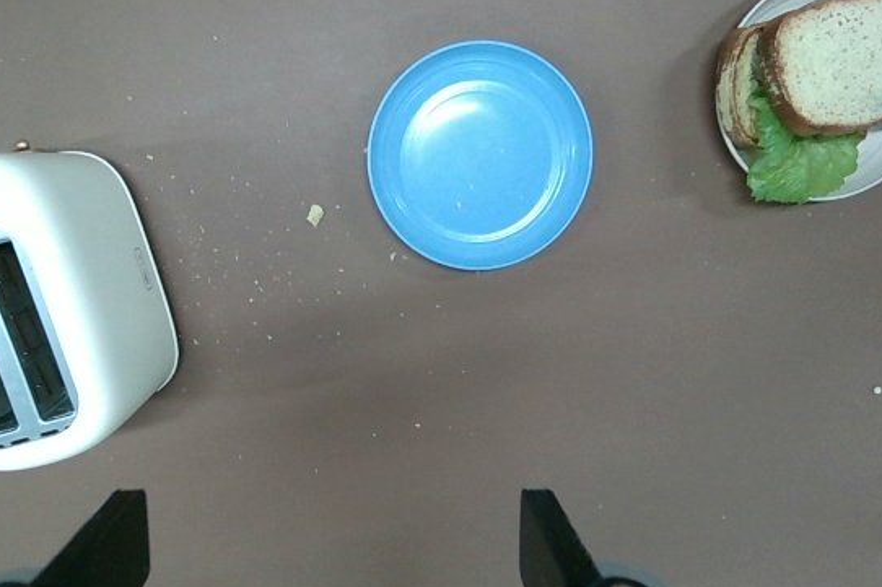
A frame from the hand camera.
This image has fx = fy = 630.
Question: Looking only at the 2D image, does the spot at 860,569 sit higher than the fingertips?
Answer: No.

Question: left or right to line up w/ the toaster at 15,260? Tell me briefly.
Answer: My answer: left.

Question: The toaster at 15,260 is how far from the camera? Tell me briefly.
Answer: 44.9 cm.

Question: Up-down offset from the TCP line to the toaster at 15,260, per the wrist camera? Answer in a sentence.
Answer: Go 3.9 cm up.

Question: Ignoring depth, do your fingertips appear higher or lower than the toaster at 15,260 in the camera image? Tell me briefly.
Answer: In the camera image, the fingertips appear lower than the toaster at 15,260.

